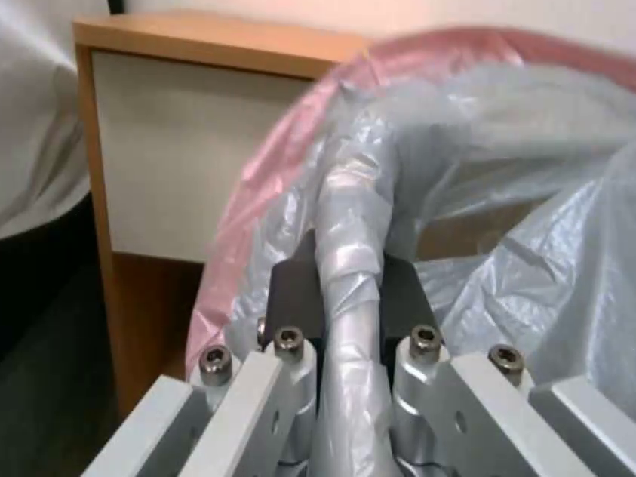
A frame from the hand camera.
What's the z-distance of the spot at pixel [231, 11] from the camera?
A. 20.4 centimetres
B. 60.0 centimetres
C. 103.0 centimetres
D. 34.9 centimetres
B

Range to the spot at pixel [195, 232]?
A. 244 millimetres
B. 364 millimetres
B

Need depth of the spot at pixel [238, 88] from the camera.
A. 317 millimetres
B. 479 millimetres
A

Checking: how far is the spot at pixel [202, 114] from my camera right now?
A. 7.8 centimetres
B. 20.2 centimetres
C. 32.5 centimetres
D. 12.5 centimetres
C

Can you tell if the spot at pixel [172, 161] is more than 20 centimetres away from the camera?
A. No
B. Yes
B

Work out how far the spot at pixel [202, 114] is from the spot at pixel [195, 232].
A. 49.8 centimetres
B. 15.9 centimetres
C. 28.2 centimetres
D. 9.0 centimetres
D

